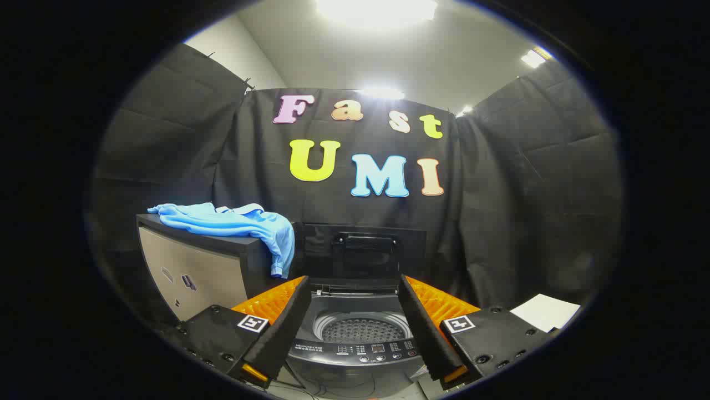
Distance (point (297, 166), the light blue garment at (231, 223)): 0.898 m
the light blue garment at (231, 223) z-depth: 0.265 m
point (304, 234)–point (436, 246) distance: 0.955 m
point (436, 246) z-depth: 1.131 m
point (297, 166) or point (304, 234) farther away: Point (297, 166)
far object point (221, 260) vs point (386, 218): Point (386, 218)
Euclidean point (300, 221)–point (221, 260): 0.824 m
depth of point (485, 276): 0.796 m
